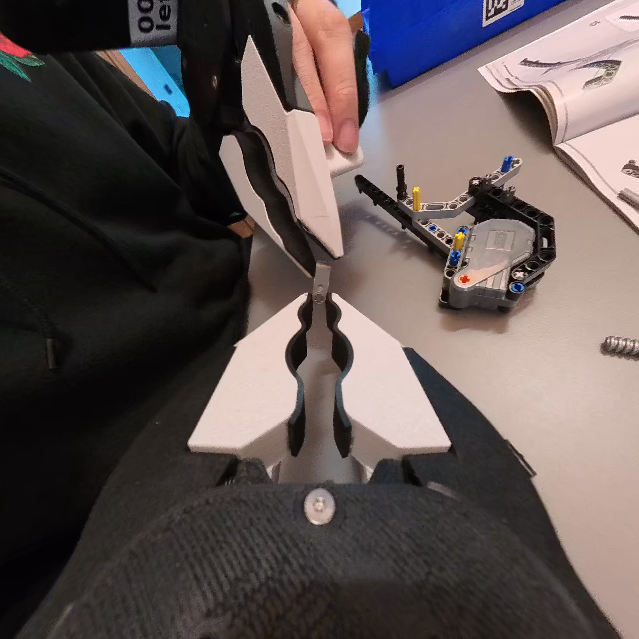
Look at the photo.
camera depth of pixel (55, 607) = 4.1 cm
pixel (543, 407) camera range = 12.9 cm
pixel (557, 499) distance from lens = 11.2 cm
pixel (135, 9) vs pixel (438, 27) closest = pixel (135, 9)
